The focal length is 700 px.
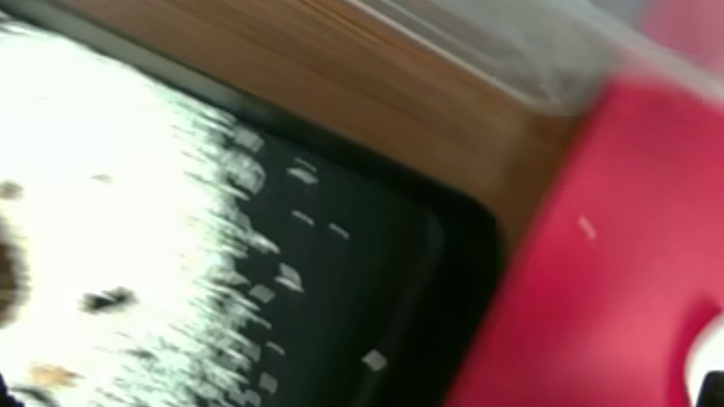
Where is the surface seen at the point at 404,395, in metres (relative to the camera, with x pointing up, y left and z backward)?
(-0.076, -0.017, -0.284)

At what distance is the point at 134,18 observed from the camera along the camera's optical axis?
24.6 centimetres

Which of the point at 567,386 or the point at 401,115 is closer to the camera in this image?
the point at 401,115

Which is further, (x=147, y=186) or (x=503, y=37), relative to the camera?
(x=503, y=37)

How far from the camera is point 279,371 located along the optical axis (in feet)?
0.919

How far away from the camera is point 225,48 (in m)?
0.256

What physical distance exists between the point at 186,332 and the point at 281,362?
0.129 feet

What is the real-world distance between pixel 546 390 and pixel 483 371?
34 millimetres

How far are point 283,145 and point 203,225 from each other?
0.042m

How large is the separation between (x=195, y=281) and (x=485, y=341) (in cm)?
12.5

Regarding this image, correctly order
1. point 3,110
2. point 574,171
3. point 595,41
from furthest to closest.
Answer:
point 574,171 → point 3,110 → point 595,41

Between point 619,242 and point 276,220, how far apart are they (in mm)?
155

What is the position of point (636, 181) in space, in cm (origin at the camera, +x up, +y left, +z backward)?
(1.0, -12.3, -31.2)

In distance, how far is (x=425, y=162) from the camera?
0.286 metres

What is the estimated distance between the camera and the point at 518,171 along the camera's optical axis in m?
0.298

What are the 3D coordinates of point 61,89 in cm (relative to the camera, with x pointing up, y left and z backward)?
(4.0, 10.4, -23.9)

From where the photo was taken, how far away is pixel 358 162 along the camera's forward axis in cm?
27.0

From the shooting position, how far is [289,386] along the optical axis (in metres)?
0.283

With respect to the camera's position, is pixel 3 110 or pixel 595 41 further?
pixel 3 110

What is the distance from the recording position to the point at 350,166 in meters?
0.272

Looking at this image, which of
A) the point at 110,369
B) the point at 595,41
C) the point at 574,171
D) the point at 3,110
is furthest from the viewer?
the point at 574,171

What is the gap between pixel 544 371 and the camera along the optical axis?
316 millimetres

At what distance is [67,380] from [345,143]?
0.133 m
